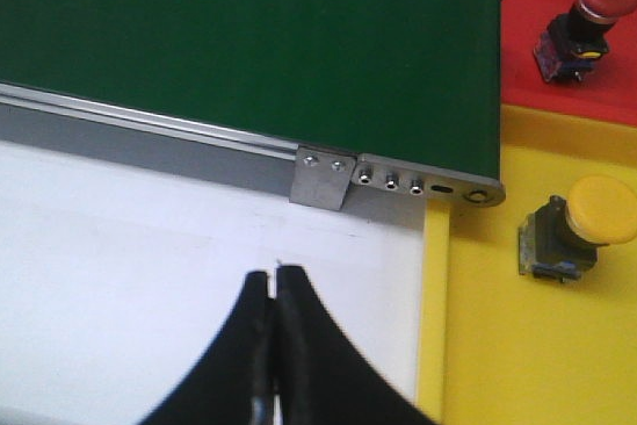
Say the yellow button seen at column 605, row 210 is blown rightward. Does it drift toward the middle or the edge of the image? the edge
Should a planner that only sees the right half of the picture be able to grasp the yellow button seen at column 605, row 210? yes
